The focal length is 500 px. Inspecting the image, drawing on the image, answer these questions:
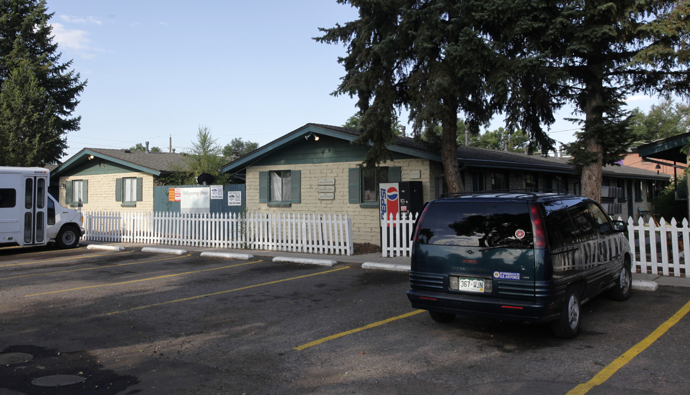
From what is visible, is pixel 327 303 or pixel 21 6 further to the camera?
pixel 21 6

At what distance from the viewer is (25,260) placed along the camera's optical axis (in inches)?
542

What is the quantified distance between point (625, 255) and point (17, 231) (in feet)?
52.9

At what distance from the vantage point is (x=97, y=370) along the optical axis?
4.90 metres

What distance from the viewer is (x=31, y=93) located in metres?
28.5

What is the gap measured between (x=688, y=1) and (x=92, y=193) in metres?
24.6

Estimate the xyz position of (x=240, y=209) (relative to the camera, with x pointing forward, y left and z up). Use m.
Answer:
(18.38, 3.87, -0.46)

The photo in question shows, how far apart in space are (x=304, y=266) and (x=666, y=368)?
27.3 feet

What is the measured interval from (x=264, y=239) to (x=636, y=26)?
37.7ft

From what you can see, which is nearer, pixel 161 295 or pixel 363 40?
pixel 161 295

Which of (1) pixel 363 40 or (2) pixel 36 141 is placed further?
(2) pixel 36 141

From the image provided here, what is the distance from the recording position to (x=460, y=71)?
12.4m

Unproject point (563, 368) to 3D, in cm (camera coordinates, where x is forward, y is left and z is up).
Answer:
(480, -211, -165)

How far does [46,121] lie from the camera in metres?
29.4

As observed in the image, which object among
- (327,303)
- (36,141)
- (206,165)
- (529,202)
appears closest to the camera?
(529,202)

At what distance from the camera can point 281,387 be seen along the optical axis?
4441 millimetres

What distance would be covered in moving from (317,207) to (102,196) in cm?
1285

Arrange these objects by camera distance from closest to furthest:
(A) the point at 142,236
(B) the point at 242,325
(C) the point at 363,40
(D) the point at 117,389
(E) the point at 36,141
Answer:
(D) the point at 117,389 → (B) the point at 242,325 → (C) the point at 363,40 → (A) the point at 142,236 → (E) the point at 36,141

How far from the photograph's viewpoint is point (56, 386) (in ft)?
14.7

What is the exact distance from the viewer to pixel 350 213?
16469 millimetres

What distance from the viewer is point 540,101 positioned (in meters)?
14.1

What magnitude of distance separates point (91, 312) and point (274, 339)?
3.22 m

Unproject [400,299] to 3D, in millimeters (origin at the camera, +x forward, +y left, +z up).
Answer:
(8055, -907, -1649)
